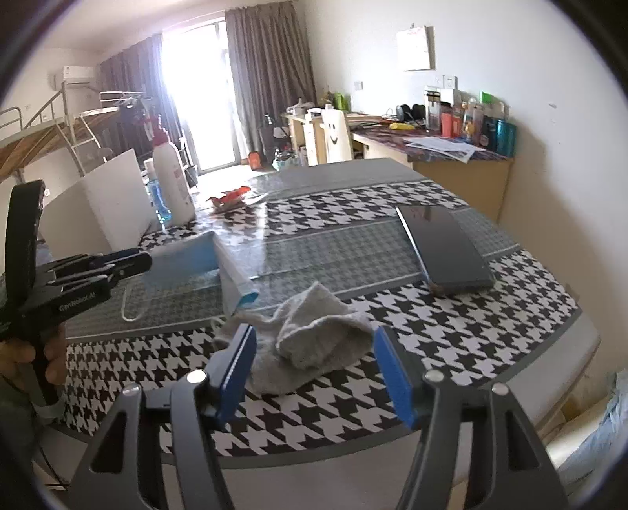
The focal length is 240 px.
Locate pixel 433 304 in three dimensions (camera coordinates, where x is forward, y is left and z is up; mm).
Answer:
(197, -107, -34)

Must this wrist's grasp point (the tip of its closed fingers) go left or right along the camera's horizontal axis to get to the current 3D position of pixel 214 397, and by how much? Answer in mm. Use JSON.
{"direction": "left", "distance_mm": 34}

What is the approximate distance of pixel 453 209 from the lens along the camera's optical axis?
328 millimetres

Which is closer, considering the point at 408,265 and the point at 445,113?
the point at 408,265

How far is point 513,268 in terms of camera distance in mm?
215

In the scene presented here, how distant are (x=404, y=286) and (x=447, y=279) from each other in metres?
0.043

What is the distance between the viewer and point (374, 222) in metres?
0.313

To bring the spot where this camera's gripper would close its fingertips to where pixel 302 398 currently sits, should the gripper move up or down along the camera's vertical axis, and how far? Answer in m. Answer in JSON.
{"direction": "down", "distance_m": 0.054}

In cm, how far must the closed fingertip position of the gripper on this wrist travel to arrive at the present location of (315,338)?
3.6

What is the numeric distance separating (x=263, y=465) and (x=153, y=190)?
18.15 inches

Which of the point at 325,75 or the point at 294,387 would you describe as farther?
the point at 325,75

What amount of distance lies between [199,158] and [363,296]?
4.135 metres

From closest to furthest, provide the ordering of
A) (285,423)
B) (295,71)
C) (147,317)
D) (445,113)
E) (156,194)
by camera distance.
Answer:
(285,423)
(147,317)
(156,194)
(445,113)
(295,71)

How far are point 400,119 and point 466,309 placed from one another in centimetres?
128.7

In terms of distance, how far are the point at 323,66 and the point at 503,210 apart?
2.921 metres

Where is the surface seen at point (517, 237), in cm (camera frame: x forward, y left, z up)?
(79.2, -91.6, 13.5)

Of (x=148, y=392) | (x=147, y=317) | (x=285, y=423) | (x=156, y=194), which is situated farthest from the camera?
(x=156, y=194)

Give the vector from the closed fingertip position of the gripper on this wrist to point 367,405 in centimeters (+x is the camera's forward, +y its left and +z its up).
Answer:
(1.0, -3.4, -5.6)

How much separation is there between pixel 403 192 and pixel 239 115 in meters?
3.660

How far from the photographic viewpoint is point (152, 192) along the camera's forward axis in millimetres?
367

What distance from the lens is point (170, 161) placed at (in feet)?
1.033

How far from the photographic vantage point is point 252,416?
0.139 metres

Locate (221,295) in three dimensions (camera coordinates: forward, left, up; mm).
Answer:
(235, 96, -29)

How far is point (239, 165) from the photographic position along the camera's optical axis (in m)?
3.534

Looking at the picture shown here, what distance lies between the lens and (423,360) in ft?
0.519

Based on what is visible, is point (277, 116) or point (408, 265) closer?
point (408, 265)

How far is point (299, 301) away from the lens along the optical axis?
7.85 inches
